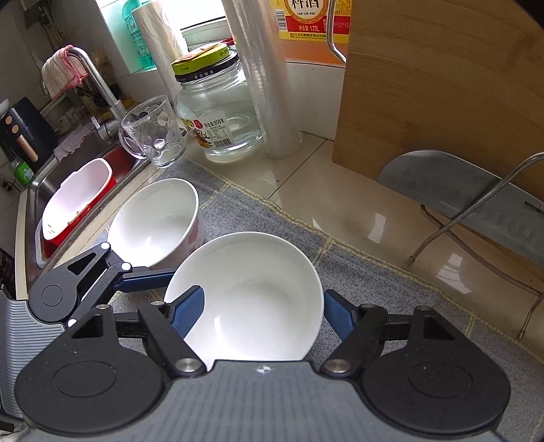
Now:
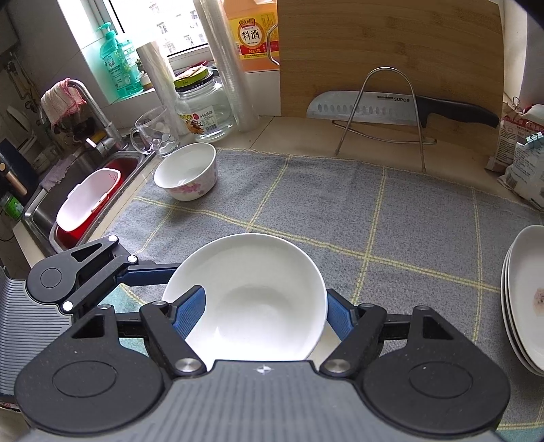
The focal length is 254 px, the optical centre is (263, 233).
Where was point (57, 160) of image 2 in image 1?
[77, 126]
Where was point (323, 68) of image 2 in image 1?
[436, 94]
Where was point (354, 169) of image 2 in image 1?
hidden
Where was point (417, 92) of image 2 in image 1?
out of view
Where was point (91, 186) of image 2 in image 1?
[88, 176]
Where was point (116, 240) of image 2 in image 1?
moved
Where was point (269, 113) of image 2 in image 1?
[319, 132]
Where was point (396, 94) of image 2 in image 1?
out of view
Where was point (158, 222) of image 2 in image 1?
hidden
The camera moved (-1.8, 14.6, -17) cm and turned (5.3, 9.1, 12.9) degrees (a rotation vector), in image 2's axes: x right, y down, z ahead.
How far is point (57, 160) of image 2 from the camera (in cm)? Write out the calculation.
In image 1: (77, 126)
Lens distortion: too large to triangulate
Depth ≈ 84.9 cm
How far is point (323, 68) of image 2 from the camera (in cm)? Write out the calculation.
In image 1: (436, 94)
Lens distortion: too large to triangulate
Depth ≈ 31.7 cm
